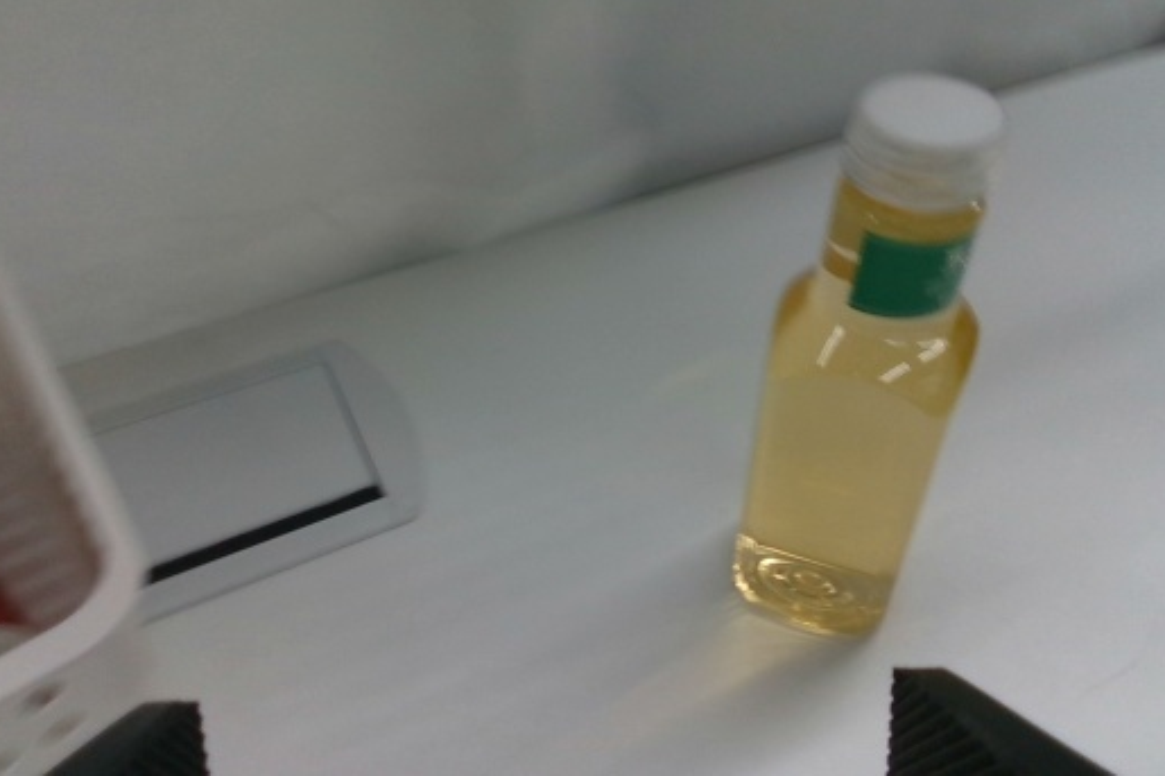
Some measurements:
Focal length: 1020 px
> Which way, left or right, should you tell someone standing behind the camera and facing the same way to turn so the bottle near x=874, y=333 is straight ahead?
Right
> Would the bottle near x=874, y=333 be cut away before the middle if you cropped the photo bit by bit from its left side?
No
